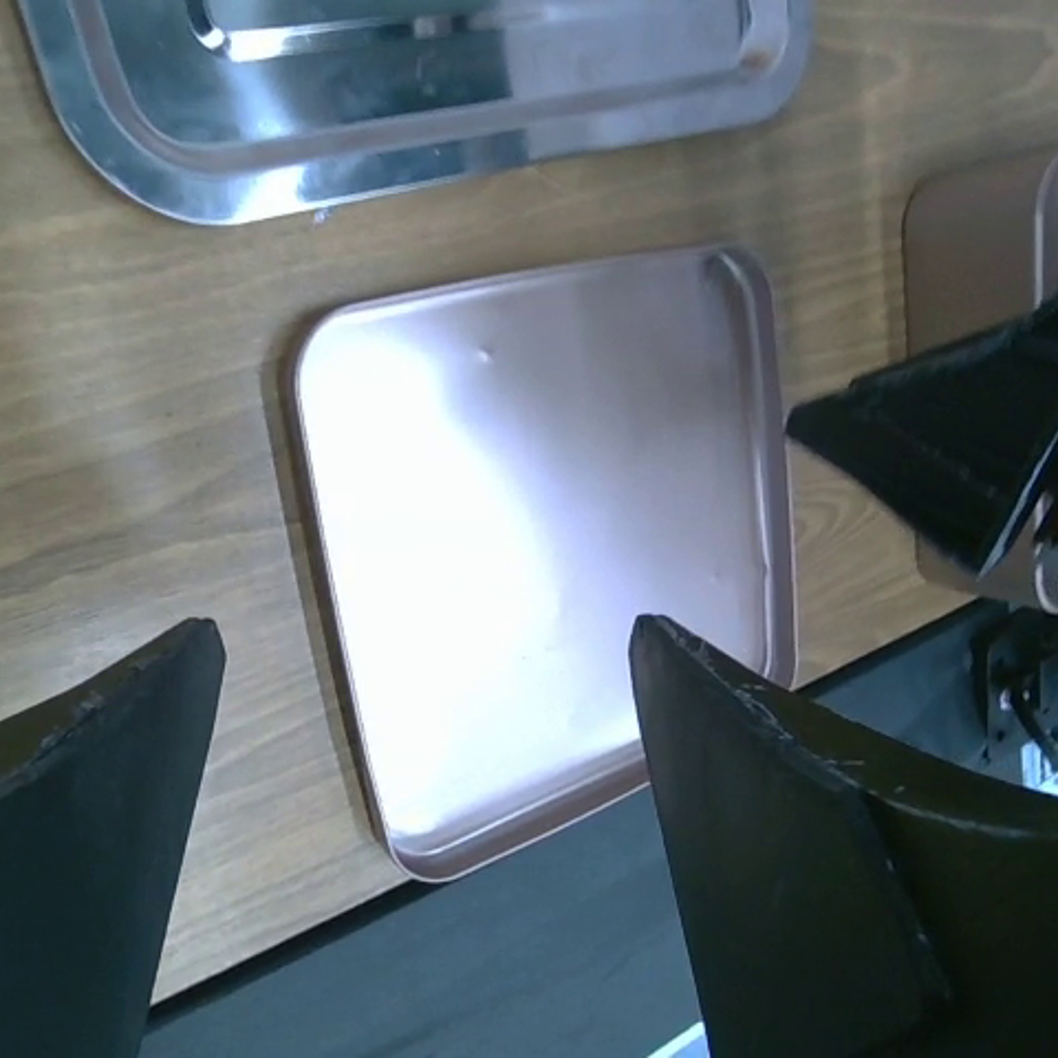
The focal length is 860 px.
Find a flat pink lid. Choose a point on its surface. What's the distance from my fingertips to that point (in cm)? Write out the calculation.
Where the fingertips would meet: pixel (422, 638), depth ≈ 14.9 cm
Flat pink lid: pixel (558, 508), depth ≈ 29.7 cm
Ahead = object depth - fingertip depth = 29.7 - 14.9 = 14.8 cm
Right of the fingertips ≈ 4.5 cm
Down from the fingertips ≈ -2.7 cm
Straight-line distance = sqrt(ahead^2 + right^2 + down^2) = sqrt(14.8^2 + 4.5^2 + (-2.7)^2) = 15.7 cm
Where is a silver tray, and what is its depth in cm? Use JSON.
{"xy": [382, 155], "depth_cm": 24.2}
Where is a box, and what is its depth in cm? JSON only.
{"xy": [988, 221], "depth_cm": 32.4}
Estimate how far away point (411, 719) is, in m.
0.282
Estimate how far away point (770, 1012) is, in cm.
9.1
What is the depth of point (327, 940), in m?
0.281
